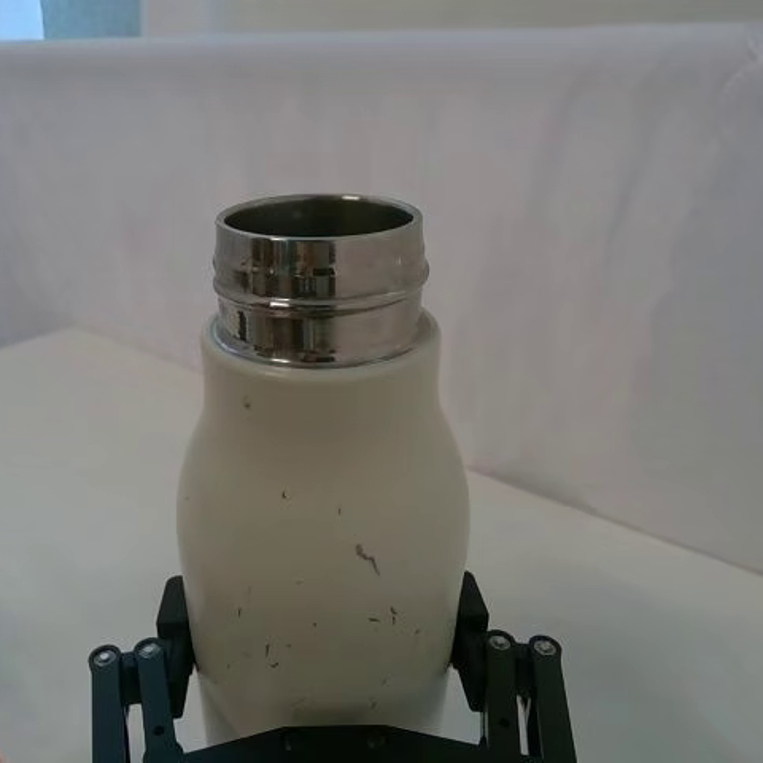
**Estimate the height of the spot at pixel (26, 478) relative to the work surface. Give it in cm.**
0.0 cm

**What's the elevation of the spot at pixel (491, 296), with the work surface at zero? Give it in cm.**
14.6 cm

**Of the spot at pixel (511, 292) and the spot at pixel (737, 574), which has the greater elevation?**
the spot at pixel (511, 292)

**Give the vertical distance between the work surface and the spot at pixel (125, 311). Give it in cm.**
5.4 cm

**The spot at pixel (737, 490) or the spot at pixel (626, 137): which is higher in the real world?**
the spot at pixel (626, 137)

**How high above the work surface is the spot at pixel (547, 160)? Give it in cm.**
23.3 cm

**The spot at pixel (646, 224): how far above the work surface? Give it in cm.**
20.4 cm

